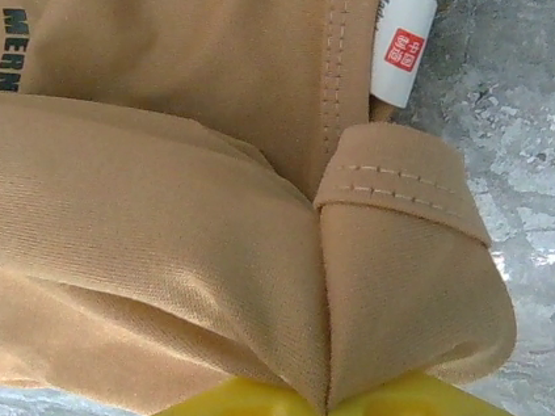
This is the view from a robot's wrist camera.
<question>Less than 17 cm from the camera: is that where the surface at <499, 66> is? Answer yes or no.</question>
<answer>yes</answer>
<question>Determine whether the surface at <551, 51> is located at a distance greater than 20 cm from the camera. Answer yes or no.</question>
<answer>no</answer>
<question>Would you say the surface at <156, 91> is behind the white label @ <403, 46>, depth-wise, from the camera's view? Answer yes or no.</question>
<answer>yes</answer>
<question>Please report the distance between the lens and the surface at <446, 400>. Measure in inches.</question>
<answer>2.8 in</answer>
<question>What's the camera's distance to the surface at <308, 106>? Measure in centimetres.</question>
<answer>13.6 cm</answer>
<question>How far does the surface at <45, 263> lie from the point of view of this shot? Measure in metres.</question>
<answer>0.099 m</answer>
